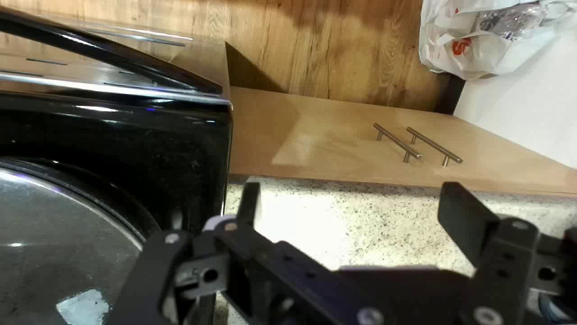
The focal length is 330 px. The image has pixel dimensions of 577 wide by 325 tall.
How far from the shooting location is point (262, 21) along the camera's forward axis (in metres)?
0.80

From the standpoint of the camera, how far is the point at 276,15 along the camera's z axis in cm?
79.4

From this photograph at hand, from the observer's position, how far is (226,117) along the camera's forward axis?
11.80 inches

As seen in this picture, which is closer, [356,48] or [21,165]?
[21,165]

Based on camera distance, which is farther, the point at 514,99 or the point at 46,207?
the point at 514,99

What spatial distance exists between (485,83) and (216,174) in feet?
2.56

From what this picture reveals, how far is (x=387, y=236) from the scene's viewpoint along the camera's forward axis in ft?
1.53

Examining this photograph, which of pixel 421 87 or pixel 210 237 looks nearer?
pixel 210 237

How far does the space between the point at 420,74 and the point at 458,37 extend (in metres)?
0.18

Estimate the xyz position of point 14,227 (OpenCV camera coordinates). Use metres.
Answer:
(-0.184, 0.043, 0.221)

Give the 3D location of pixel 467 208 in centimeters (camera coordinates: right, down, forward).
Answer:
(7.3, 1.9, 13.7)

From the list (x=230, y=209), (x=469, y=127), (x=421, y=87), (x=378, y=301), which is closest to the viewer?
(x=378, y=301)

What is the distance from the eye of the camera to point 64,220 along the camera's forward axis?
0.23 m

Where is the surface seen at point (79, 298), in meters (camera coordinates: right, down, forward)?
(-0.157, 0.100, 0.246)

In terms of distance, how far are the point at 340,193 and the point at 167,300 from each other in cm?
35.6

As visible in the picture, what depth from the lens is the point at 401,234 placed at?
0.47m

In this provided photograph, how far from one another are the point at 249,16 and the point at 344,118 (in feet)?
1.11

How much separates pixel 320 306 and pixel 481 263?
48 mm

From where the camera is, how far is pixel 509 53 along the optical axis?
66.3 centimetres

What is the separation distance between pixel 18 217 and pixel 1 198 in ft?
0.05

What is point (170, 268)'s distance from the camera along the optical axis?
0.09 meters

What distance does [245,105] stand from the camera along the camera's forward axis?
0.68 metres

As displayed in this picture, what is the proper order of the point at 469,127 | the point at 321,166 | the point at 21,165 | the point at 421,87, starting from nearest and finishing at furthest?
1. the point at 21,165
2. the point at 321,166
3. the point at 469,127
4. the point at 421,87
